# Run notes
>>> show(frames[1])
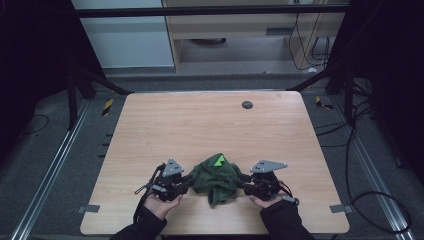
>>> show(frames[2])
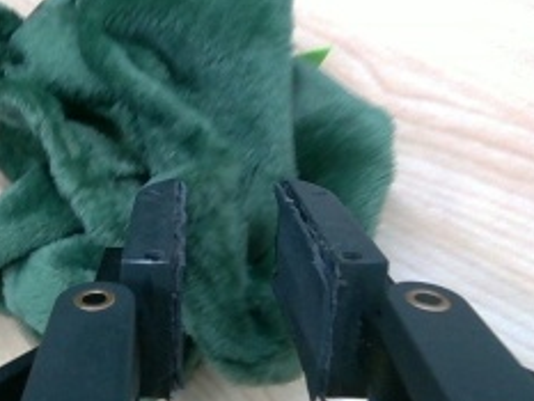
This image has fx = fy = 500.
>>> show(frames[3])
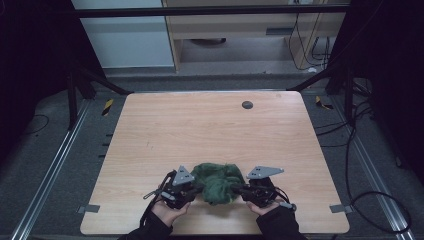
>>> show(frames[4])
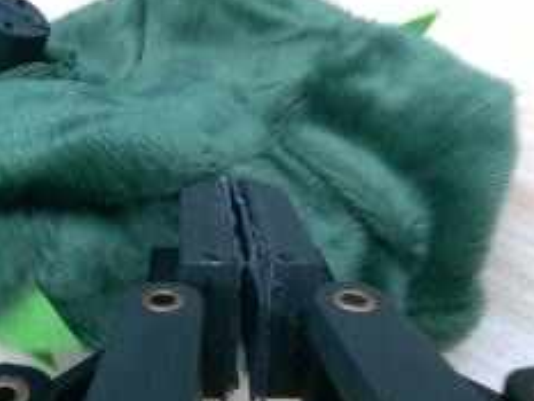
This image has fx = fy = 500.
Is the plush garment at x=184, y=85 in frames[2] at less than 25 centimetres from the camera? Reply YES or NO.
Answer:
YES
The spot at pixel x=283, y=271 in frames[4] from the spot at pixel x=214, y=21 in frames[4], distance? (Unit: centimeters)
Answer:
approx. 11.1 centimetres
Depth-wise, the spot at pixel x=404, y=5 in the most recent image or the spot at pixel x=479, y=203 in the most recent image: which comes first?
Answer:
the spot at pixel x=479, y=203 in the most recent image
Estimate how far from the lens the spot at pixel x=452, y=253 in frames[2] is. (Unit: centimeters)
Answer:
approx. 17.4 centimetres
